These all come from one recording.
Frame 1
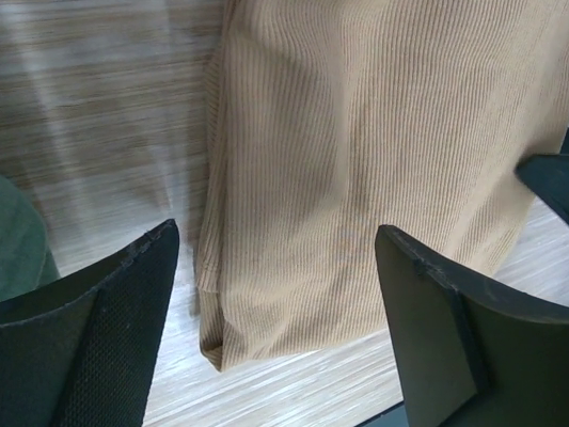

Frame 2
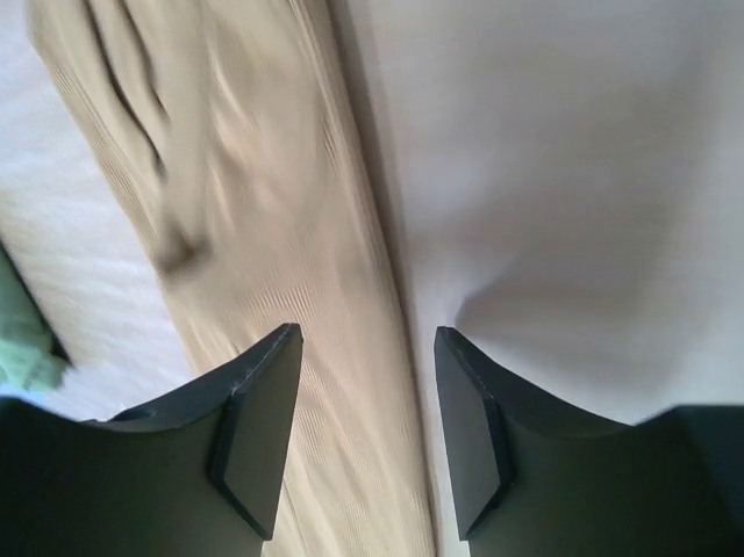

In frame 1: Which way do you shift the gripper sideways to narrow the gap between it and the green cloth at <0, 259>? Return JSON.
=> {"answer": "left"}
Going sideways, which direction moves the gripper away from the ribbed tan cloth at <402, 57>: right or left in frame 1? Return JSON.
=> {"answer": "left"}
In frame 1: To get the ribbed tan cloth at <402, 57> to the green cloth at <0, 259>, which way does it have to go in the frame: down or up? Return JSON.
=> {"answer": "down"}
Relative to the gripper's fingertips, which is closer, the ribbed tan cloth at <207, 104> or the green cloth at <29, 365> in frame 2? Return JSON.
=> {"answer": "ribbed tan cloth"}
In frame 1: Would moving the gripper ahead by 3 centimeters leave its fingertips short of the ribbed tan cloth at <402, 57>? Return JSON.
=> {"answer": true}
